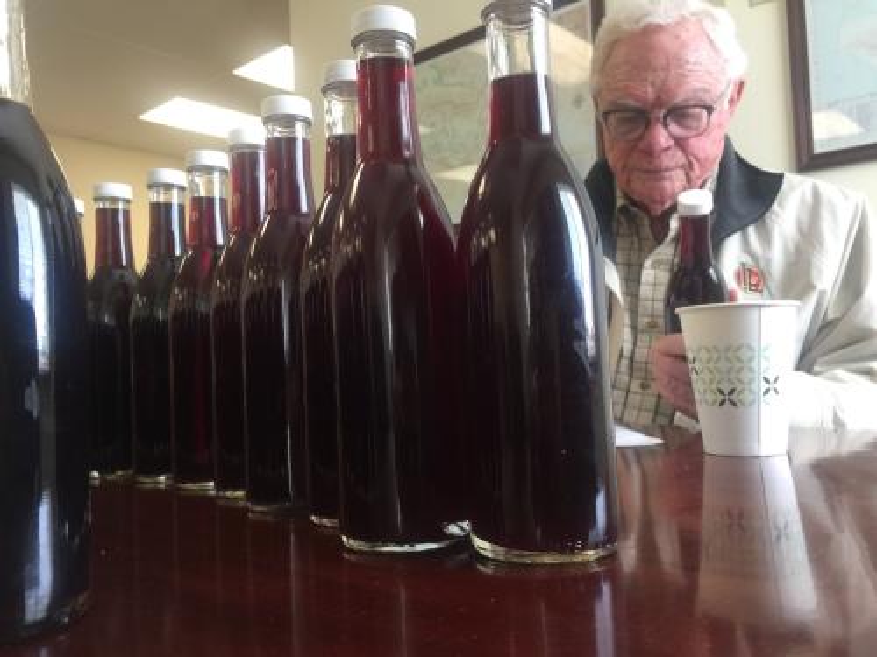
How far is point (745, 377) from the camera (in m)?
0.620
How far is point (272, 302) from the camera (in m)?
0.456
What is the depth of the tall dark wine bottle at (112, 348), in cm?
61.8
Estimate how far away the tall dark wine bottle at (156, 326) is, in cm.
58.3
